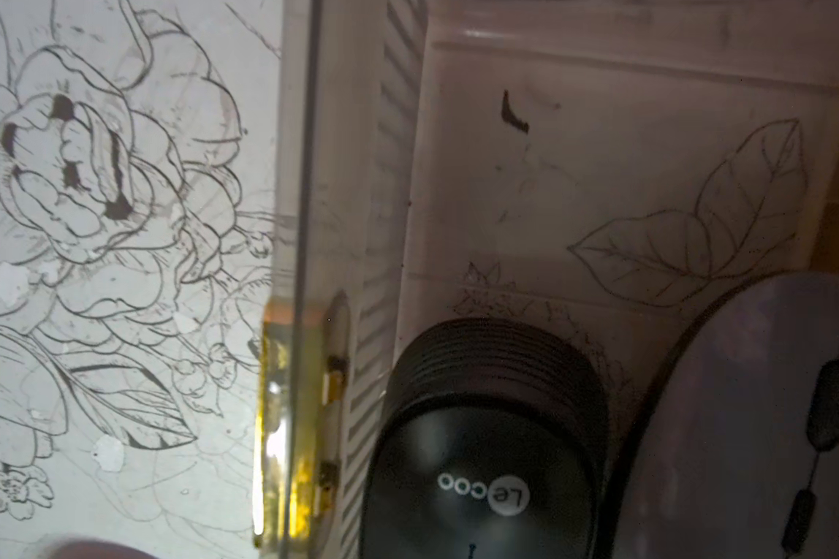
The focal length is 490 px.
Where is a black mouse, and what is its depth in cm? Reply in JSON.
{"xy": [480, 500], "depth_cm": 10.8}
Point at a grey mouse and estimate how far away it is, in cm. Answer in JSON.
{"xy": [768, 466], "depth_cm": 10.6}
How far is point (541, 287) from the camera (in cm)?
14.4
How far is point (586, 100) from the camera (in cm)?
13.3
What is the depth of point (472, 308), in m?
0.147
